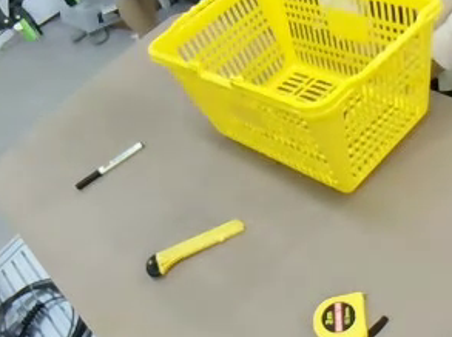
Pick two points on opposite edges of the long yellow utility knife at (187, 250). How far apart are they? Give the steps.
Real size ≈ 14.4 cm
Endpoints: (147, 271), (242, 223)
Size in the image = √((242 − 147)² + (271 − 223)²) = 106 px
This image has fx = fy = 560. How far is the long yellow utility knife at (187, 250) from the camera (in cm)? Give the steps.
Depth = focal length × real size ÷ size in the image = 560 × 14.4 ÷ 106 = 76.1 cm
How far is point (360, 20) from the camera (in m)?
0.749
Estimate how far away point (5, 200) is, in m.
0.986
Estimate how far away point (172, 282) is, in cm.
74.0
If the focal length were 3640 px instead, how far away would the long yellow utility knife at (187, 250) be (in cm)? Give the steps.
Depth = focal length × real size ÷ size in the image = 3640 × 14.4 ÷ 106 = 494.5 cm
